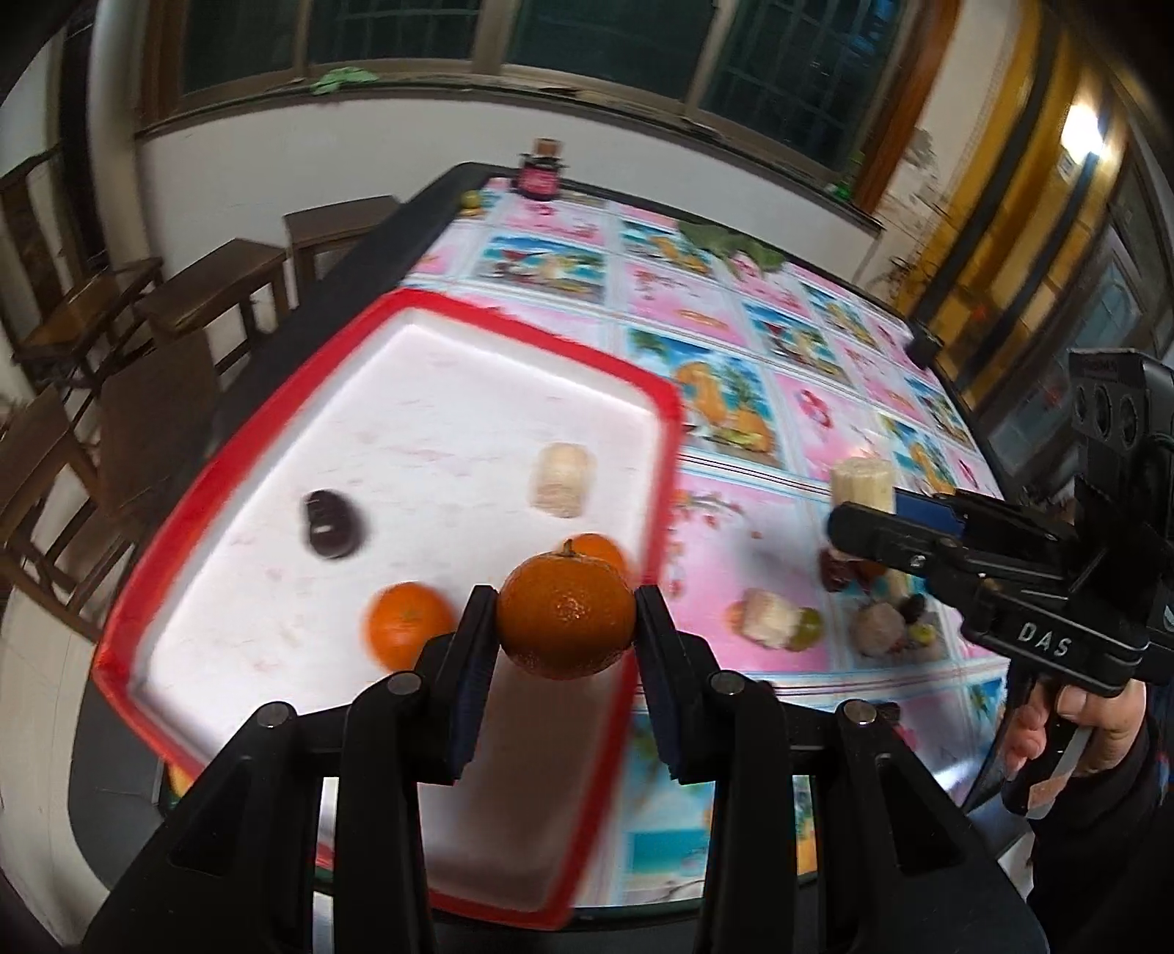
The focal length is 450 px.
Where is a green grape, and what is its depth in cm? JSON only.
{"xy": [807, 630], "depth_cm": 20.2}
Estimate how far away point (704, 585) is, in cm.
23.2
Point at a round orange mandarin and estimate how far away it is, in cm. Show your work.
Location: (566, 613)
Endpoints: (496, 623), (633, 595)
Size in pixels = √((633 − 496)² + (623 − 595)²) = 140 px
True size ≈ 3.5 cm
Distance = focal length × true size / size in pixels = 450 × 3.5 / 140 = 11.2 cm
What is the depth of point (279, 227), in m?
1.158
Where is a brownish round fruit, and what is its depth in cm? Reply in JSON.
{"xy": [877, 628], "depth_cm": 21.5}
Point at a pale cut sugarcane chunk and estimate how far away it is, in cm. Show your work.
Location: (562, 480)
Endpoints: (552, 516), (572, 444)
Size in pixels = √((572 − 552)² + (516 − 444)²) = 75 px
True size ≈ 3.8 cm
Distance = focal length × true size / size in pixels = 450 × 3.8 / 75 = 22.8 cm
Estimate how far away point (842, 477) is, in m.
0.150
